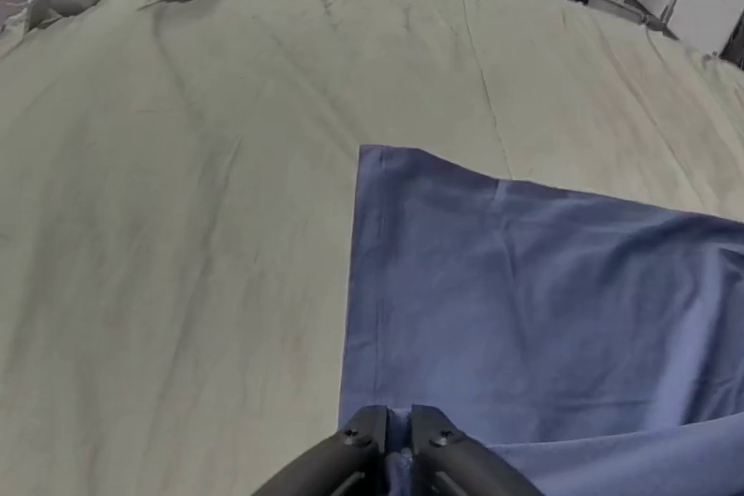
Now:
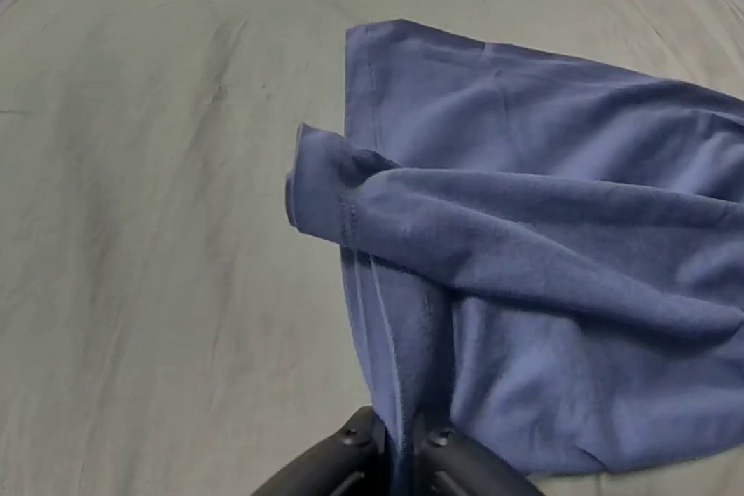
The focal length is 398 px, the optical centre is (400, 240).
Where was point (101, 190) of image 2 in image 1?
[82, 366]
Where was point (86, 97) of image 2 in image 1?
[61, 227]
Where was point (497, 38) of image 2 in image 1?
[510, 176]
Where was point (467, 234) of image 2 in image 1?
hidden
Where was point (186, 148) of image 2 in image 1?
[170, 329]
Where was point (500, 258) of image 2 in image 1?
out of view
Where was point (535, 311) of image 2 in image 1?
out of view
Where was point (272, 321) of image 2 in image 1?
out of view
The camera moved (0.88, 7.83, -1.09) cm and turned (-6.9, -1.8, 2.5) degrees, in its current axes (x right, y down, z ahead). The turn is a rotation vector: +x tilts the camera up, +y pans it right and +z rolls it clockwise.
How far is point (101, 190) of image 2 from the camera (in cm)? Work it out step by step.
In image 1: (82, 366)
Lens distortion: too large to triangulate
Depth ≈ 17.6 cm
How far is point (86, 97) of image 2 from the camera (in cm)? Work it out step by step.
In image 1: (61, 227)
Lens distortion: too large to triangulate
Depth ≈ 21.5 cm
